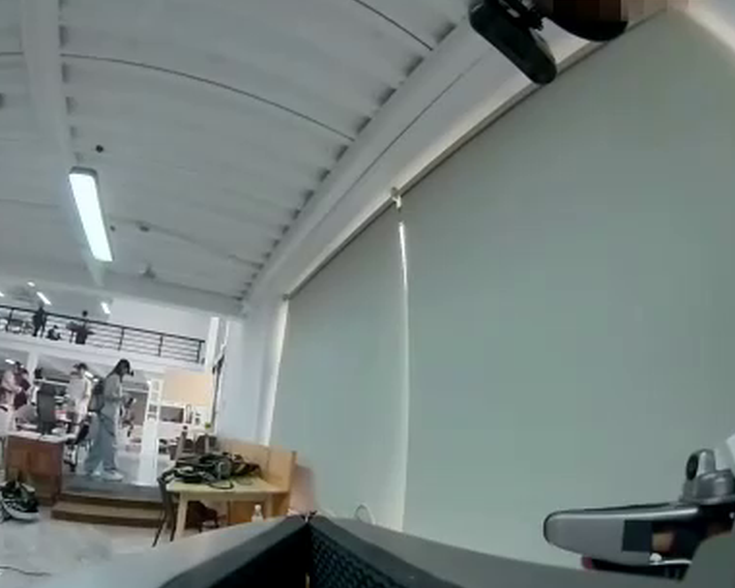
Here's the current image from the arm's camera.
* **front-most of the point at x=240, y=372, the point at x=72, y=198:** the point at x=72, y=198
* **front-most of the point at x=254, y=441, the point at x=184, y=378:** the point at x=254, y=441
* **front-most of the point at x=376, y=258, the point at x=480, y=248:** the point at x=480, y=248
* **distance between the point at x=480, y=248 and the point at x=184, y=378:** 464 centimeters
* **the point at x=186, y=217 camera depth:** 226 centimeters
* **the point at x=254, y=441 → the point at x=240, y=372 length:** 112 centimeters
